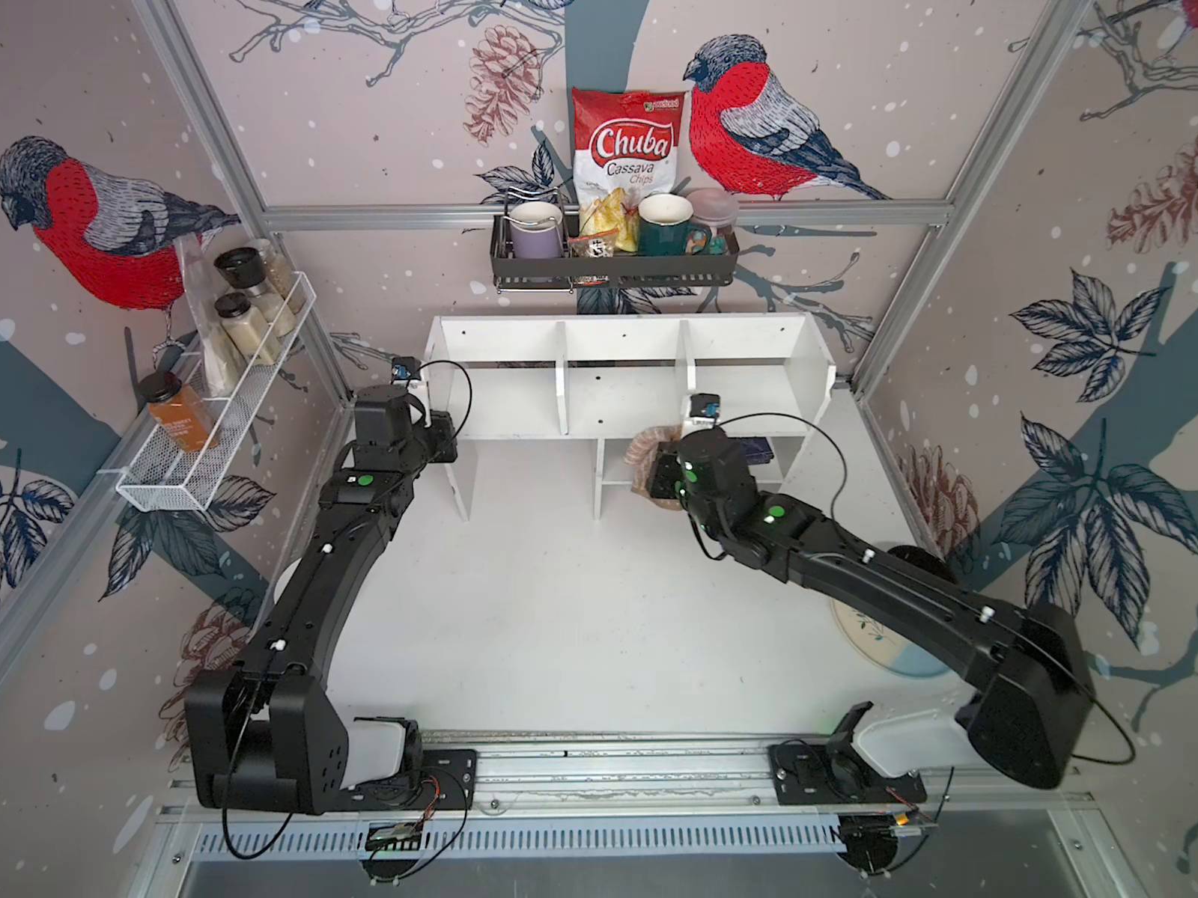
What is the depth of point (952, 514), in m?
0.99
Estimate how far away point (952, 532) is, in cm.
98.8
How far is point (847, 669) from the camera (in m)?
0.85
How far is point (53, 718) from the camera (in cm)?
58.5
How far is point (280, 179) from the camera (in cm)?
92.7
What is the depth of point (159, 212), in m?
0.75
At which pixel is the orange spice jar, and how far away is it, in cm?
(184, 416), 67.4 cm
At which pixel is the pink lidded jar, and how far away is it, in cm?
(716, 208), 86.0 cm
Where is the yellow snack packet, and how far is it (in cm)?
(609, 222), 86.2 cm
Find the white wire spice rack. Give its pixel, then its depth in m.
(174, 471), 0.701 m
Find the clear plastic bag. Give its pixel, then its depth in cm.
(223, 367), 71.6 cm
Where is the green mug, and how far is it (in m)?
(665, 224), 0.815 m
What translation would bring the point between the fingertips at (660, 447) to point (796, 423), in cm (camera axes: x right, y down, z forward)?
15.9, -3.5, -10.6
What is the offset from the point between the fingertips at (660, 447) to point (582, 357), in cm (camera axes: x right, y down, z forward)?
-11.3, -14.4, 7.4
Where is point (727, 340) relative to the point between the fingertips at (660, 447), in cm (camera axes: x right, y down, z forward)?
11.6, -16.9, 6.0
